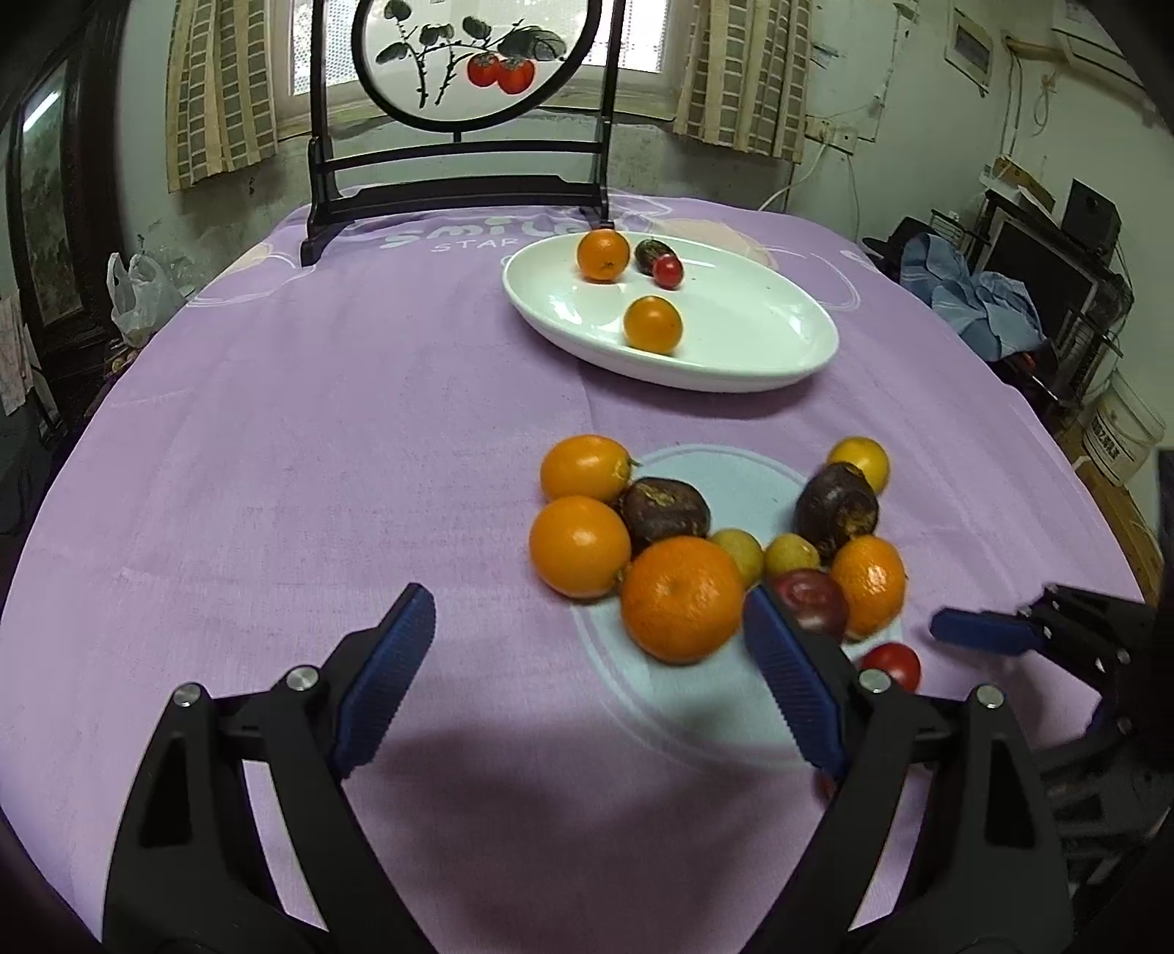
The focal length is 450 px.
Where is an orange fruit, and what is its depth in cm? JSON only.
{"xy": [682, 591], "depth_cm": 13.9}
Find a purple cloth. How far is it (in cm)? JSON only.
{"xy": [328, 435], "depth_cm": 21.2}
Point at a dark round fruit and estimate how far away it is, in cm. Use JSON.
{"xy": [813, 597], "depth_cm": 13.9}
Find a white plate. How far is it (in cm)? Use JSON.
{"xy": [756, 332], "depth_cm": 32.4}
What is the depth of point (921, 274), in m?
0.86
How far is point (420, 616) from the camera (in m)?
0.10
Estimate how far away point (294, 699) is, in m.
0.06
